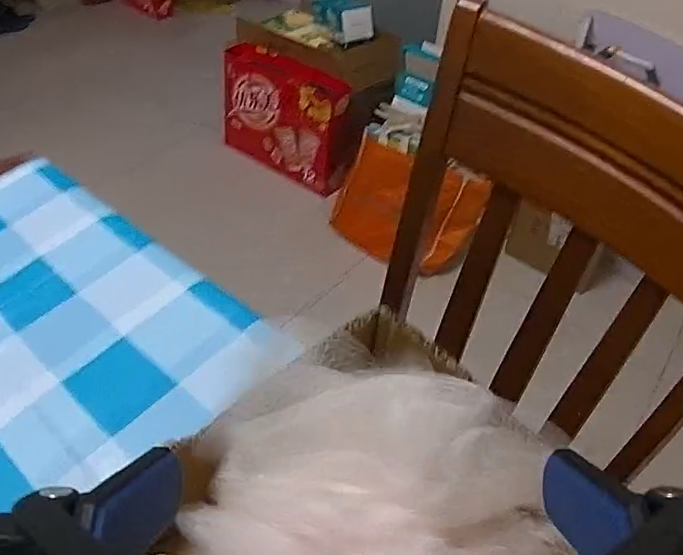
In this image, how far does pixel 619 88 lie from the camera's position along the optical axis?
1.594ft

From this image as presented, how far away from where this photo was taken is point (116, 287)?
1.394 feet

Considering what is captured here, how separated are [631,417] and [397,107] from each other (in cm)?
94.6

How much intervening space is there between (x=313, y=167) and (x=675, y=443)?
1202mm

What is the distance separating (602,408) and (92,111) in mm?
1907

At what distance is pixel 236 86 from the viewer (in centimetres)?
176.3

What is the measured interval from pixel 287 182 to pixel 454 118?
4.165 ft

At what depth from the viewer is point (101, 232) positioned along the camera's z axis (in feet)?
1.524

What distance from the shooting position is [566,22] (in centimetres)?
142.3

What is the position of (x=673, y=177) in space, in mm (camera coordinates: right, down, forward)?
(282, -89, 473)

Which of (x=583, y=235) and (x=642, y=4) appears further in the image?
(x=642, y=4)

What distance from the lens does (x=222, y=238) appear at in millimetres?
1620

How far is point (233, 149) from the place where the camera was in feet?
6.295

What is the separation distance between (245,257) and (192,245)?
5.92 inches

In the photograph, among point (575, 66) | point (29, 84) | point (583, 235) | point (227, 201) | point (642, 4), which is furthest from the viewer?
point (29, 84)

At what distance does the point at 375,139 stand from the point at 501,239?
0.944 m

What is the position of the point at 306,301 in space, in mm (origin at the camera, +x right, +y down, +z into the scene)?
(-83, 57, 1481)

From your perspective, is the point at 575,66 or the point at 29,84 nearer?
the point at 575,66

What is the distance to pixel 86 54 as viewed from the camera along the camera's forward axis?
243.5 cm

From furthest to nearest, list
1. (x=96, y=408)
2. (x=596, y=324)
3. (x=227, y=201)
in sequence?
(x=227, y=201)
(x=596, y=324)
(x=96, y=408)

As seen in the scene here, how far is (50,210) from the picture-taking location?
18.97 inches

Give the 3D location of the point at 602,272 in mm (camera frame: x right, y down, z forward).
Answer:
(740, -20, 1657)

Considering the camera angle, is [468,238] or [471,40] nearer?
[471,40]
